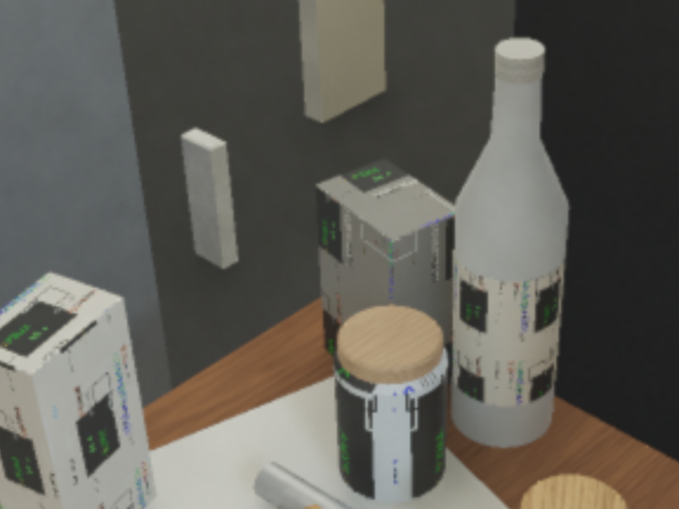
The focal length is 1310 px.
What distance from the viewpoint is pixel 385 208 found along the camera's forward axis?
0.94 metres

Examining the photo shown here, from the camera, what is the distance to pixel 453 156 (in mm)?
2945

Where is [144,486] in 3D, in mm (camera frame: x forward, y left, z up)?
(911, 137, -163)

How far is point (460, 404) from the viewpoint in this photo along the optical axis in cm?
96.4

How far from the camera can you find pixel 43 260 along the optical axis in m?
1.29

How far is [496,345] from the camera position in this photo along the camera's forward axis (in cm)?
91.1

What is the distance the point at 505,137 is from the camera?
33.27 inches

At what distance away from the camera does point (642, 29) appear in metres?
1.11

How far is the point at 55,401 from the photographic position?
795mm

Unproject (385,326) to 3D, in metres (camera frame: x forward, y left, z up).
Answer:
(0.881, -0.031, -0.049)

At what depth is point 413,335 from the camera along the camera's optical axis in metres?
0.87
